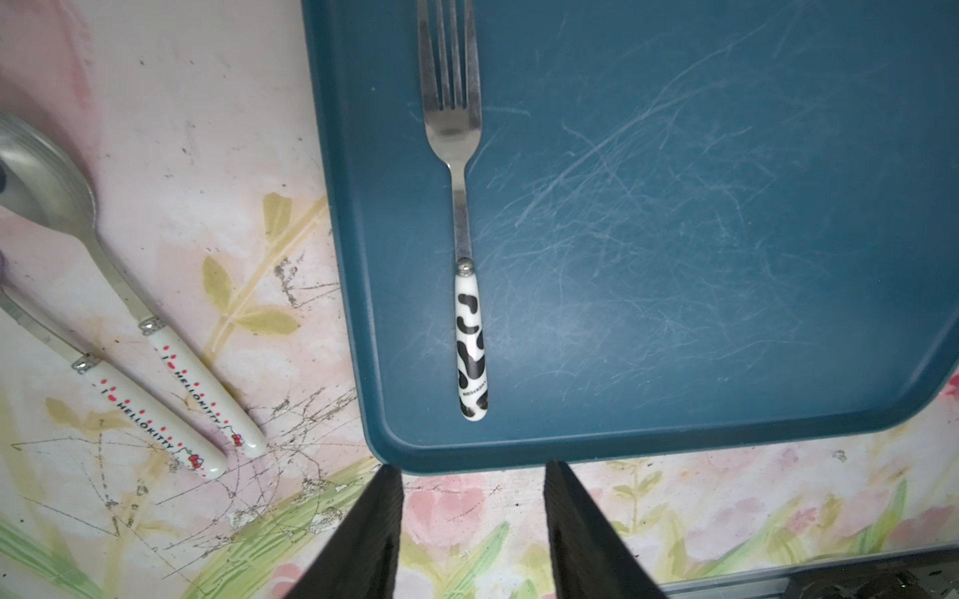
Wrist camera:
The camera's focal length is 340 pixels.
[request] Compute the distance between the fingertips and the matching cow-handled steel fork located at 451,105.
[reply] About 0.128 meters
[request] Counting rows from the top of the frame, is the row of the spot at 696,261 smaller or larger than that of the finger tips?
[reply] Smaller
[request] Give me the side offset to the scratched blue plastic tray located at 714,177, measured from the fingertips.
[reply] 0.114 meters to the right
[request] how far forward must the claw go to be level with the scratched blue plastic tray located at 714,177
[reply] About 0.104 meters
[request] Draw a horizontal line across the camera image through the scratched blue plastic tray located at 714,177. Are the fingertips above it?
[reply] No
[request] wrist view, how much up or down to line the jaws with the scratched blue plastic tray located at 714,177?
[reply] 0.062 meters up
